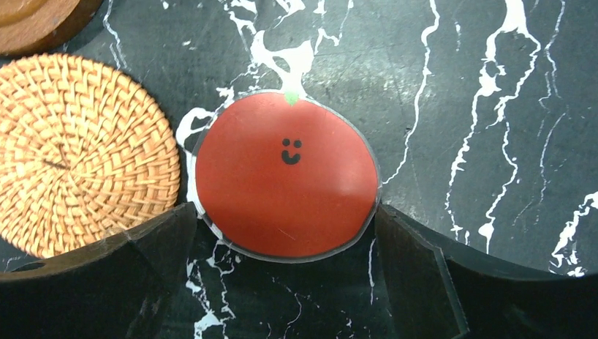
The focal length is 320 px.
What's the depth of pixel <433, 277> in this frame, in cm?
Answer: about 8.7 cm
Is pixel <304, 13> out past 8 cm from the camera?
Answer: yes
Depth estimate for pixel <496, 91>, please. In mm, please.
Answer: about 144 mm
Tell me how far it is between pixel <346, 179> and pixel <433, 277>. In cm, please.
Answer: about 6.4 cm
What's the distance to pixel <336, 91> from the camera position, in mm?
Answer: about 144 mm
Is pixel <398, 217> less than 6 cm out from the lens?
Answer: no
